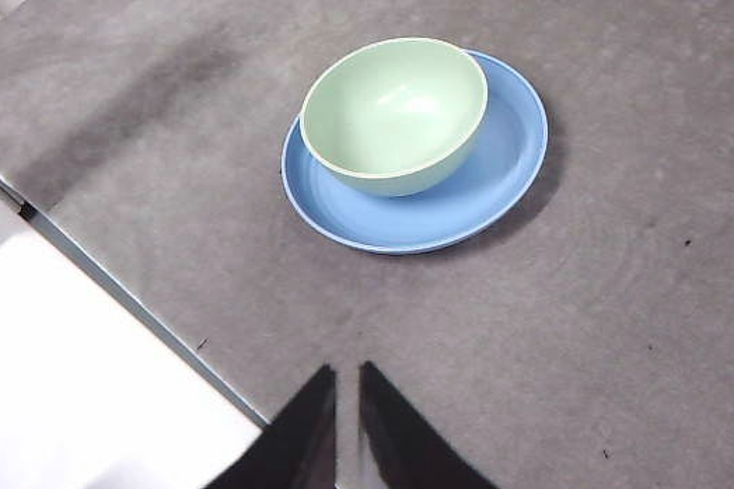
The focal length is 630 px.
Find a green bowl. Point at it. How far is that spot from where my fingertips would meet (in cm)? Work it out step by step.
Where the fingertips would meet: pixel (349, 385), depth ≈ 12.3 cm
Green bowl: pixel (391, 119), depth ≈ 50.2 cm
Ahead = object depth − fingertip depth = 50.2 − 12.3 = 37.9 cm
Right of the fingertips ≈ 3.6 cm
Down from the fingertips ≈ -12.0 cm
Distance = √(ahead² + right² + down²) = √(37.9² + 3.6² + (-12.0)²) = 39.9 cm
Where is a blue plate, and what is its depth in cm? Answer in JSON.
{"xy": [427, 220], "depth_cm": 44.8}
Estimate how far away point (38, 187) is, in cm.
57.9
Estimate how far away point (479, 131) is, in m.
0.478
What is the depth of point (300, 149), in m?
0.506
